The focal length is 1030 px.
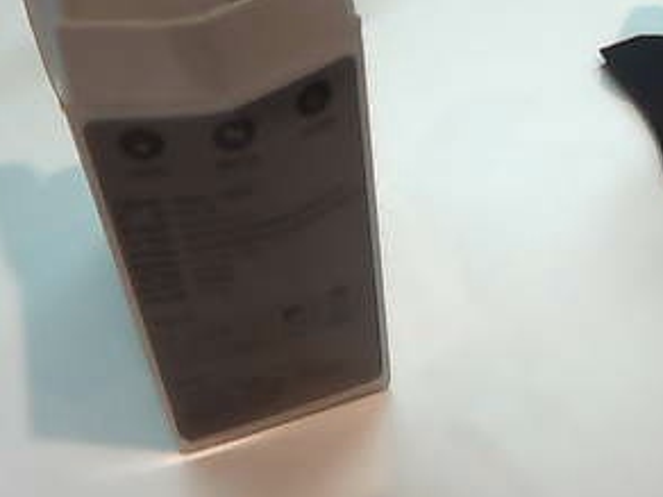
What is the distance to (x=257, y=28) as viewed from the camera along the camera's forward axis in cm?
24.9

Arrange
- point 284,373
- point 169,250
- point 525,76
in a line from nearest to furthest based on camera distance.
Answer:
1. point 169,250
2. point 284,373
3. point 525,76

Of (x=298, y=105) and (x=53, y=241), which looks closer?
(x=298, y=105)

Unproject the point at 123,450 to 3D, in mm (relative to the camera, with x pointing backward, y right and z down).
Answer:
(-386, -72, 70)

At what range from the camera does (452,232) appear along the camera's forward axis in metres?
0.443

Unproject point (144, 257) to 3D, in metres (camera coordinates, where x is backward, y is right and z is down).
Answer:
(-0.302, -0.052, 0.002)

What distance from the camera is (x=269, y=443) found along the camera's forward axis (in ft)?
1.259

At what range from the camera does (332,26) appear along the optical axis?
0.261 meters

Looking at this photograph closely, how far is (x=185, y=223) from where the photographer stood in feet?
0.965

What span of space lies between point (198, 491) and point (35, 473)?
57mm

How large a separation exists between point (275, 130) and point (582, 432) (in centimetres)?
17.8

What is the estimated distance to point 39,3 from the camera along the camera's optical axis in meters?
0.248

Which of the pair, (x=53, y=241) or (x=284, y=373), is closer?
(x=284, y=373)

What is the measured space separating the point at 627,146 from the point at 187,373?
239mm

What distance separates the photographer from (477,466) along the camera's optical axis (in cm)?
37.3

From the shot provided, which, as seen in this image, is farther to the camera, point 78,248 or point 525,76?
point 525,76

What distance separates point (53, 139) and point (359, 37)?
0.848ft

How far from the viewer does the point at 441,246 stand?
0.439 m

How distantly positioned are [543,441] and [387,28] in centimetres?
24.9

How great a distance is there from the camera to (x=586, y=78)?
1.654 feet

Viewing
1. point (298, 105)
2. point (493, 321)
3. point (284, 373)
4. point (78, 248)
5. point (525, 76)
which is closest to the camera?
point (298, 105)

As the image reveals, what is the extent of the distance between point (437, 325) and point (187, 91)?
0.616 ft

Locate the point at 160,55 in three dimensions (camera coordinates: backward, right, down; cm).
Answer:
(-24.6, -4.0, -4.6)
